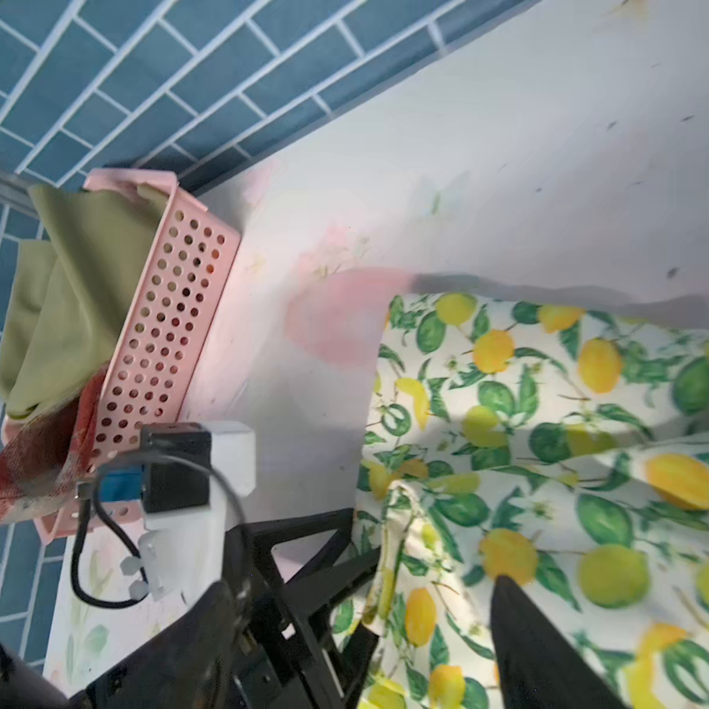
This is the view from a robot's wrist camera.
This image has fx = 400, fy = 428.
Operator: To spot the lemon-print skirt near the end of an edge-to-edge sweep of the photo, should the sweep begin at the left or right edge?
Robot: left
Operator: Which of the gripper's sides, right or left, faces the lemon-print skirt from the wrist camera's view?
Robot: right
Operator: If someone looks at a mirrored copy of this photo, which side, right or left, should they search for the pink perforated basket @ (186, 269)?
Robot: right
